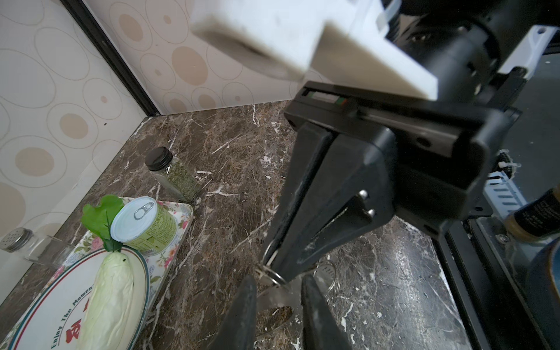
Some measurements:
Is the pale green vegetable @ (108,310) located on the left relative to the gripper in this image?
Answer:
Yes
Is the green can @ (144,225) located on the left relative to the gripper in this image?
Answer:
Yes
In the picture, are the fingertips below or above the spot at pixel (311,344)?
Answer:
In the picture, the fingertips are above the spot at pixel (311,344).
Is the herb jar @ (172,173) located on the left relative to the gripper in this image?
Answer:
Yes
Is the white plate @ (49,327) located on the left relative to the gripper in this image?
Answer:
Yes
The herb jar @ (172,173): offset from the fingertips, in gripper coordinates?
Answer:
Using the gripper's own axes, the move from the fingertips to the herb jar @ (172,173) is 18.5 centimeters left, 6.4 centimeters down and 24.5 centimeters forward.
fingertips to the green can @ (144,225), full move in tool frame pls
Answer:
The hand-frame displacement from the fingertips to the green can @ (144,225) is 20.6 centimeters left, 11.4 centimeters down and 17.5 centimeters forward.
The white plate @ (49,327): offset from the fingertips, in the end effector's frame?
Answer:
Shift 33.6 centimeters left, 22.9 centimeters down and 9.9 centimeters forward.
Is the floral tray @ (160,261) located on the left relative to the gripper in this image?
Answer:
Yes
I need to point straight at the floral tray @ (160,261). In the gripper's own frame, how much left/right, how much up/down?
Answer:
To center the floral tray @ (160,261) on the tool axis, the gripper moves 19.7 centimeters left and 18.2 centimeters down.
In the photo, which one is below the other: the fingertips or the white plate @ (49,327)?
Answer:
The white plate @ (49,327) appears below the fingertips in the photo.
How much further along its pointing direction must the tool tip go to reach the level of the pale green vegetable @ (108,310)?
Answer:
8.8 centimeters along the approach axis.
